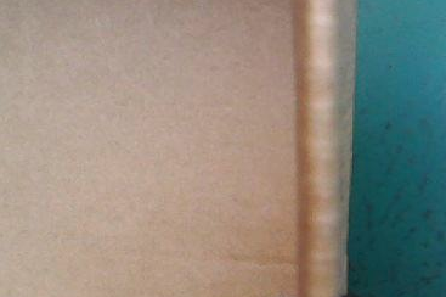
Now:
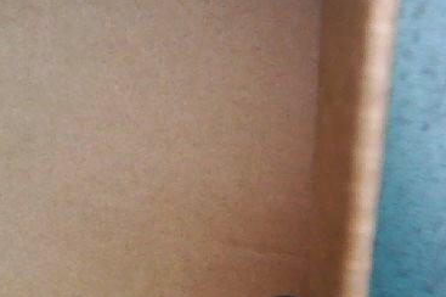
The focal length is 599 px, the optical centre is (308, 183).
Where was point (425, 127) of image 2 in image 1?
out of view
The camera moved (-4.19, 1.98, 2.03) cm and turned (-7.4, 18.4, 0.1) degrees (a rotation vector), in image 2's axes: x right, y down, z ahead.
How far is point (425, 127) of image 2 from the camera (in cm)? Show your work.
Match in image 1: out of view, so can't triangulate
Estimated depth ~ 22.4 cm
